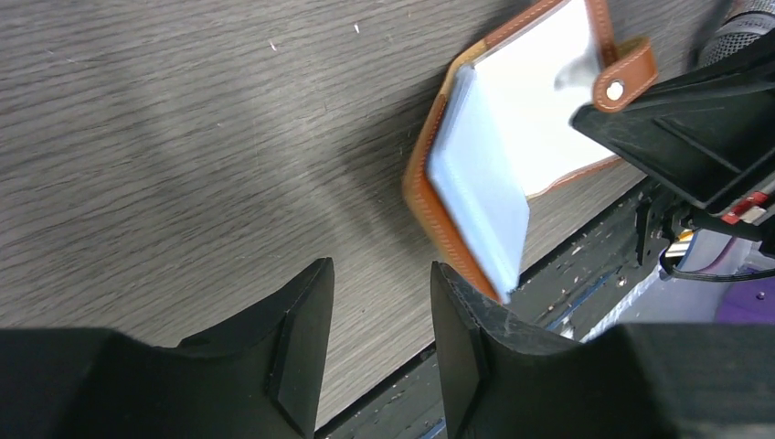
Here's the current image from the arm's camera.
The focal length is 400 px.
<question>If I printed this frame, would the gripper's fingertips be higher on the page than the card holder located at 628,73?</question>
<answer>no</answer>
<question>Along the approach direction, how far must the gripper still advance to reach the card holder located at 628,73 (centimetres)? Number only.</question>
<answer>8.9</answer>
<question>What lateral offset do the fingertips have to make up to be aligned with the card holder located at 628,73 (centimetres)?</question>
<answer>11.7 to the right</answer>
